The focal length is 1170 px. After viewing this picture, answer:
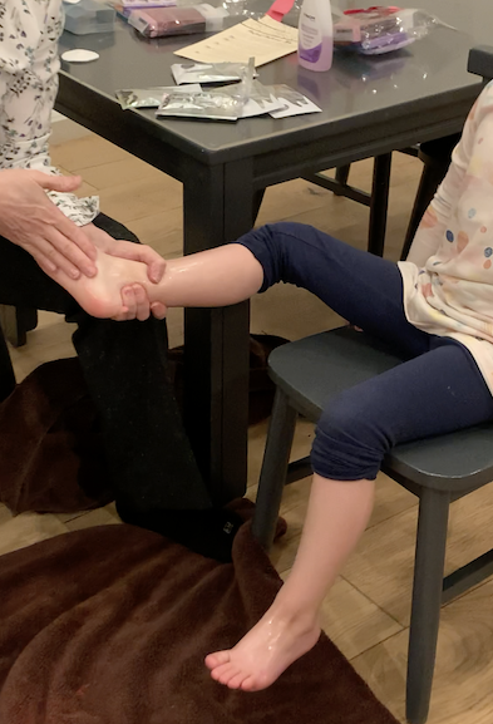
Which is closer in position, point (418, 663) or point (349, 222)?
point (418, 663)

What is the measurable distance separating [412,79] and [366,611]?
2.72 feet

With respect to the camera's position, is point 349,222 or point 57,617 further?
point 349,222

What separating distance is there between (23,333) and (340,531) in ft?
3.60

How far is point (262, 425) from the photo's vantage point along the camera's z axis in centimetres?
217

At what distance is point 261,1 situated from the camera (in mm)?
2167

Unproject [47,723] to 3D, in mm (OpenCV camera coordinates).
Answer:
(-257, 464, 1563)

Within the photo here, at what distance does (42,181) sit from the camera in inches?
61.8

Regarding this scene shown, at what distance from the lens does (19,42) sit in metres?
1.66

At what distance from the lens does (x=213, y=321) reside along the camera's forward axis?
172 cm

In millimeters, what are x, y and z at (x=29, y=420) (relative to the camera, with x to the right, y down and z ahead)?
(-365, 98, 1993)

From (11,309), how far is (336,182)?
87 centimetres

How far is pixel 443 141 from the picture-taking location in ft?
7.51

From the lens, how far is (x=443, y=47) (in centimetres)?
198

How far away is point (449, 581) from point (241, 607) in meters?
0.32

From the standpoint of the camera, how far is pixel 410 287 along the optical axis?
5.29ft

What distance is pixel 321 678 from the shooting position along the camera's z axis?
1.64 m

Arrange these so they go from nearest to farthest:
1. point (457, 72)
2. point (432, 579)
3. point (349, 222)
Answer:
point (432, 579) < point (457, 72) < point (349, 222)

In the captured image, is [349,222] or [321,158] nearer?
[321,158]

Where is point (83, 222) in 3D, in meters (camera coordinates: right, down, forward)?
(-0.24, -0.20, 1.71)

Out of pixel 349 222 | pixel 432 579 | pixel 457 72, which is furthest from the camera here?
pixel 349 222

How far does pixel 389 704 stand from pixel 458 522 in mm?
399

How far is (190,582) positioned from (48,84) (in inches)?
30.5
